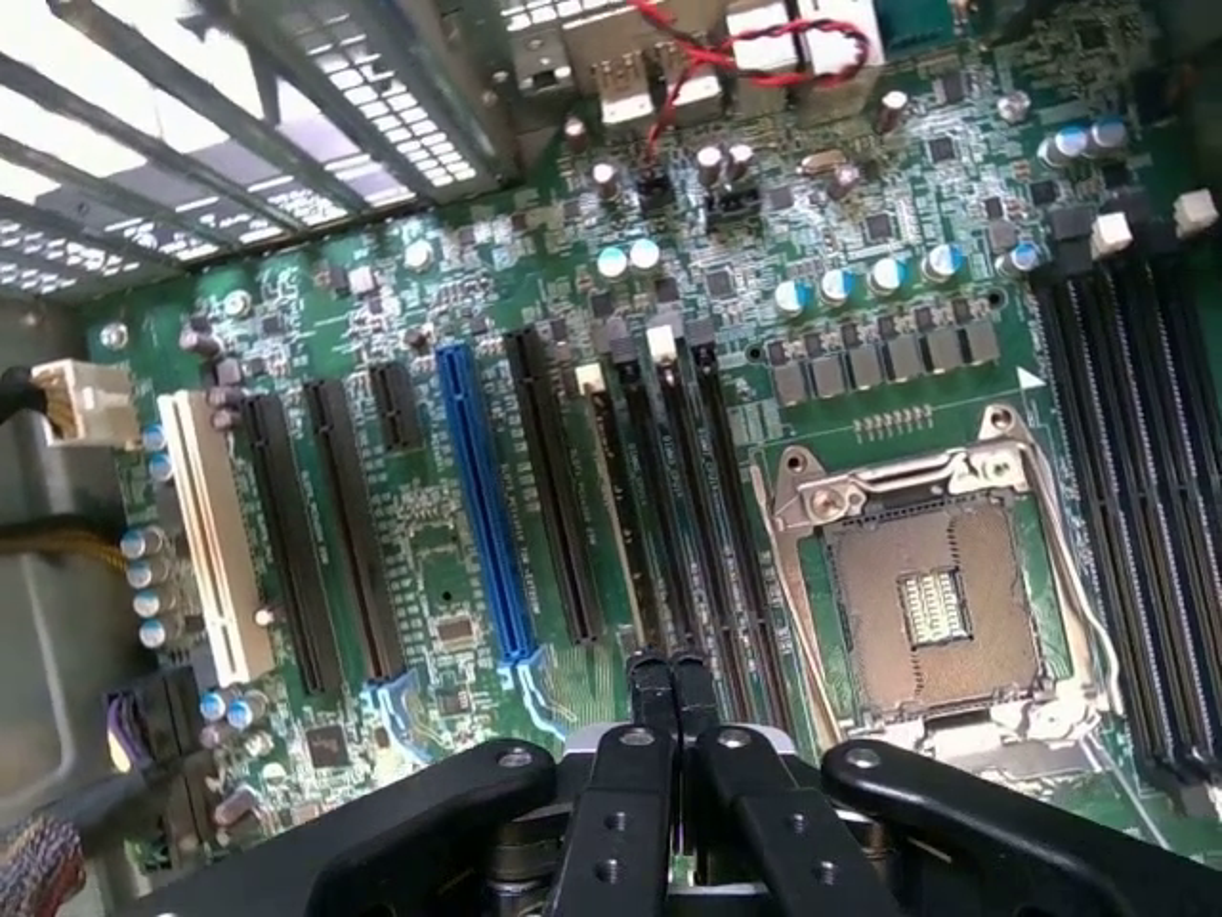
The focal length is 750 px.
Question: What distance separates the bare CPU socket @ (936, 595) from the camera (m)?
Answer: It's about 0.205 m away.

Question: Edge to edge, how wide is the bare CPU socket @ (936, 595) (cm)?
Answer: About 4.7 cm, judging by the image.

